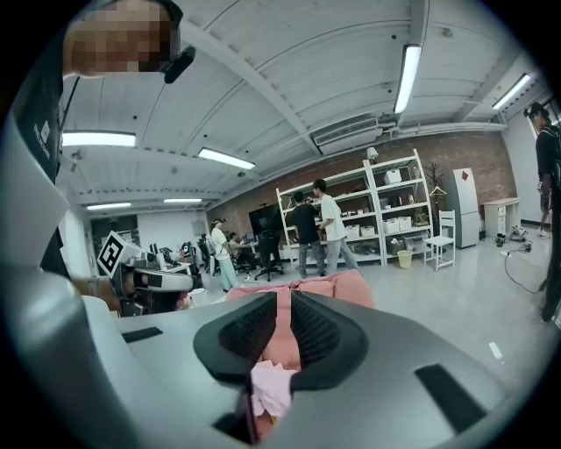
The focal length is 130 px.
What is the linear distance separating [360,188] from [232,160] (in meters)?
2.97

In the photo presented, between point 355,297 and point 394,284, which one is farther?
point 394,284

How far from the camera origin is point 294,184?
378.5 centimetres

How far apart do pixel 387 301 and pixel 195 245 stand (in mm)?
6491

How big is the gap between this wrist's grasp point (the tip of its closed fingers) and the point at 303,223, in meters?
2.28

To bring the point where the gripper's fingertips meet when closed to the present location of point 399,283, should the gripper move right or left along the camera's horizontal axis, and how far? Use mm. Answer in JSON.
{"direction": "right", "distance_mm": 1786}

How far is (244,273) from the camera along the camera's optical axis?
12.131ft

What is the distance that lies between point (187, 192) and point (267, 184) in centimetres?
298.4

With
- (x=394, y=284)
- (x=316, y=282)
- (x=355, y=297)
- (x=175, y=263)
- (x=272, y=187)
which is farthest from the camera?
(x=272, y=187)

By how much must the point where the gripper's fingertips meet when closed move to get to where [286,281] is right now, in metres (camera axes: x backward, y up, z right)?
(-2.680, -1.132, 0.066)

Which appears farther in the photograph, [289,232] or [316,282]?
[289,232]

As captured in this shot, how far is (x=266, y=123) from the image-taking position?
2051mm

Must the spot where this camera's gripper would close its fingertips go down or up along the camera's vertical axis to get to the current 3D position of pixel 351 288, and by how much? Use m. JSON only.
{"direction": "down", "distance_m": 0.211}

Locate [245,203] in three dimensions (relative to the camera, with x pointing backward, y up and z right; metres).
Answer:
(-4.856, 0.922, -1.428)

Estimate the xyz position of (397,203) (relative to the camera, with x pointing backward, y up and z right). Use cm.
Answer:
(-230.1, 52.4, 245.4)

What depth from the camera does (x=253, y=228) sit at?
4.20 meters

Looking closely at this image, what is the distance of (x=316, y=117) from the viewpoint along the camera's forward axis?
2.06m

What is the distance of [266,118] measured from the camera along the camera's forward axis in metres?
1.94

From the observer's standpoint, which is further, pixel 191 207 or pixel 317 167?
pixel 191 207

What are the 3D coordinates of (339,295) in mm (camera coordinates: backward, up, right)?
(-518, -298, 247)

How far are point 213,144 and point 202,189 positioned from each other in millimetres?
2727

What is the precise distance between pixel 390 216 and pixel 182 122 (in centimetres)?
436.5

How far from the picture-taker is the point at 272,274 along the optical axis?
10.750ft

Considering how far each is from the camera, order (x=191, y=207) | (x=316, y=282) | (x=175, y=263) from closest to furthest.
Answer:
(x=316, y=282) < (x=175, y=263) < (x=191, y=207)

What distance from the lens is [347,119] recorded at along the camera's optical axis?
6.705 feet

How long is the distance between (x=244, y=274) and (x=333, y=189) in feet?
11.16

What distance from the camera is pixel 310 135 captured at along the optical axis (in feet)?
8.30
